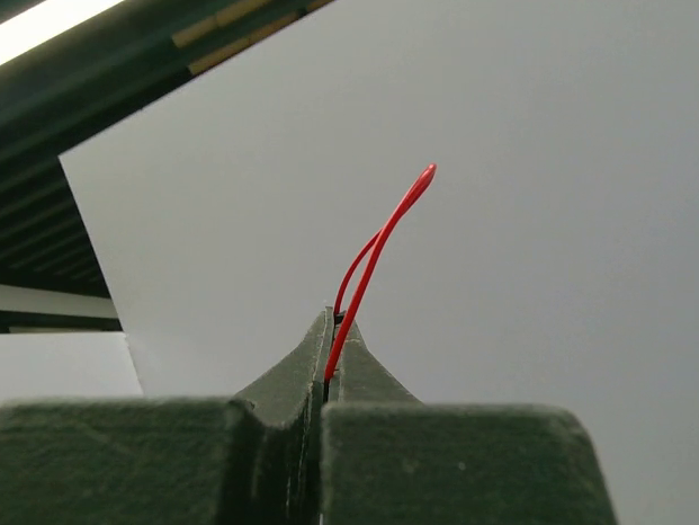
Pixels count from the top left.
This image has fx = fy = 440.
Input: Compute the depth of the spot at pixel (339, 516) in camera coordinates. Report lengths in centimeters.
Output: 2.9
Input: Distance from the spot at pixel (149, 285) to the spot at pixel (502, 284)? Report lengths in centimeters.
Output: 43.8
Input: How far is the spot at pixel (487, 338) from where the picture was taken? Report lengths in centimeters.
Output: 49.7
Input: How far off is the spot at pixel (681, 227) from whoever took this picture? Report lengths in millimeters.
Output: 464
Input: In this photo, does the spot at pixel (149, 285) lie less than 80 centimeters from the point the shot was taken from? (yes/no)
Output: yes
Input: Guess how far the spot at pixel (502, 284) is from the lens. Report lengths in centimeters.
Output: 49.5
